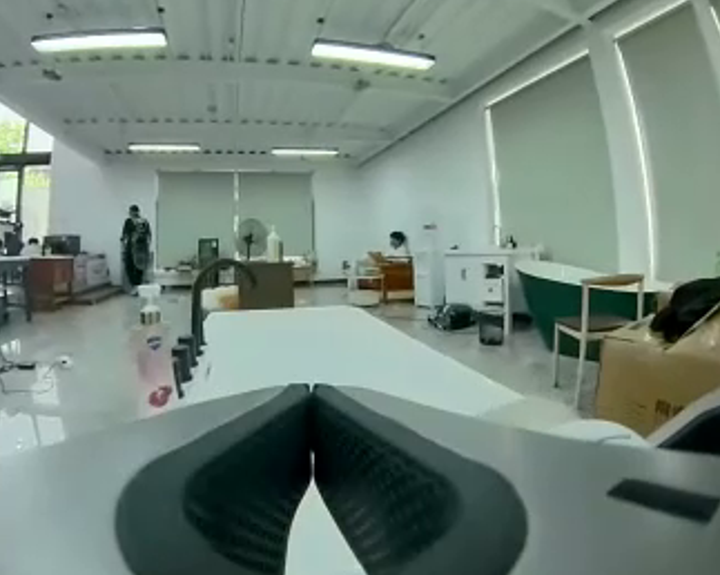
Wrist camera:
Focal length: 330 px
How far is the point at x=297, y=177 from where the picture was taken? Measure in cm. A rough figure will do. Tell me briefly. The point at x=297, y=177 sits 522 centimetres from the camera.
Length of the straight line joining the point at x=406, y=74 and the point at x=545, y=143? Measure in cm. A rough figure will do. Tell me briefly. The distance of the point at x=406, y=74 from the point at x=545, y=143 is about 174 centimetres.
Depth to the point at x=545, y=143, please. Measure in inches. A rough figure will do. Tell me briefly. Seen from the camera, the point at x=545, y=143 lies at a depth of 121 inches.
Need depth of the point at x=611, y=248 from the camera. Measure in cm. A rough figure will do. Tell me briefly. The distance from the camera to the point at x=611, y=248 is 266 centimetres.
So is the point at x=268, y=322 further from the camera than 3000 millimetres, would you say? no
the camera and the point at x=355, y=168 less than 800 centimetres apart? yes
